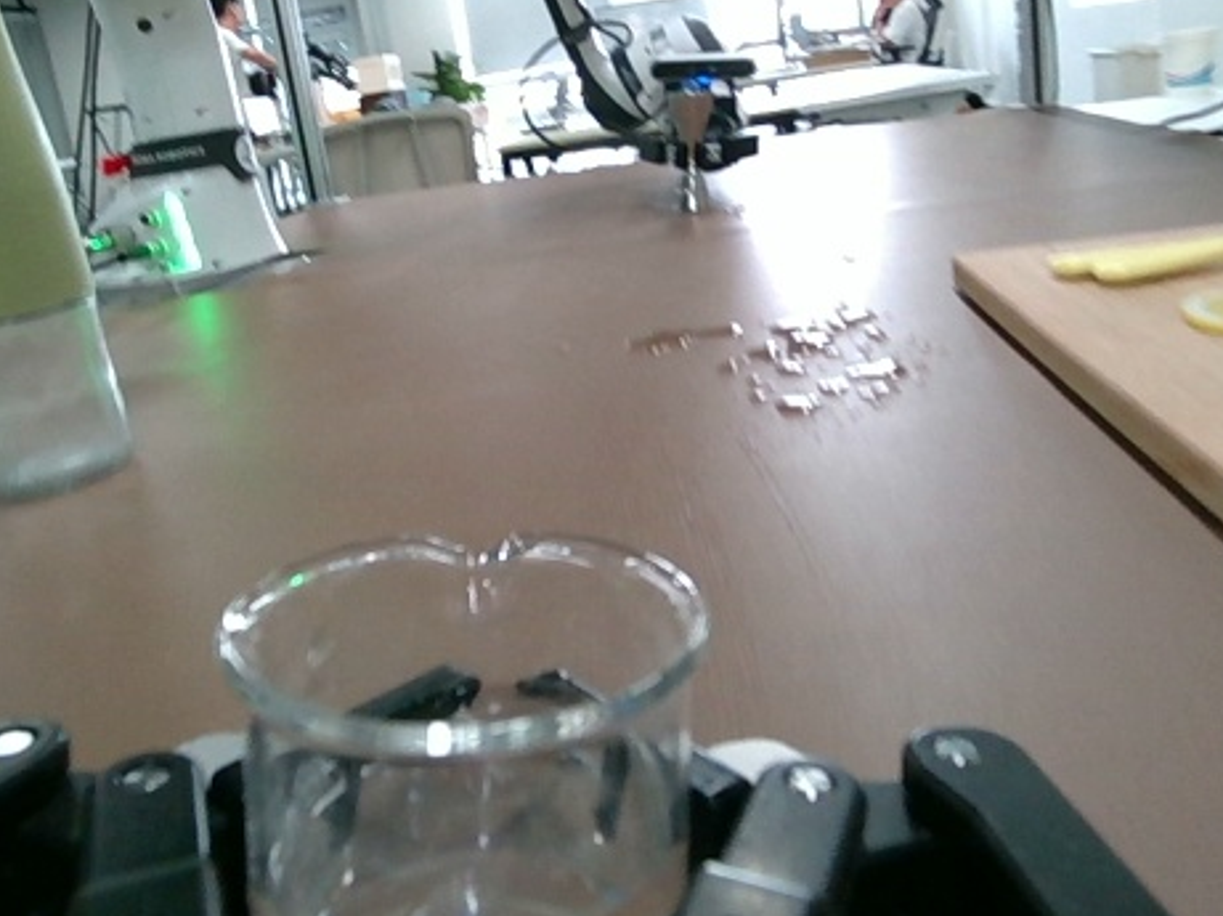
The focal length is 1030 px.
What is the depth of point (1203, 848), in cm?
18.6
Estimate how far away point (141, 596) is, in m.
0.357
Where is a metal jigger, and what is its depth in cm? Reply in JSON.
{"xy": [688, 107], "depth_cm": 93.6}
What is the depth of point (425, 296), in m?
0.815
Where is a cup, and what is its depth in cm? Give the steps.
Location: (470, 742)
Edge pixels: (250, 739), (688, 739)
Size in the image = 688 - 250 = 438 px
True size: about 4.8 cm
Distance from the camera = focal length * true size / size in the image = 1030 * 4.8 / 438 = 11.3 cm
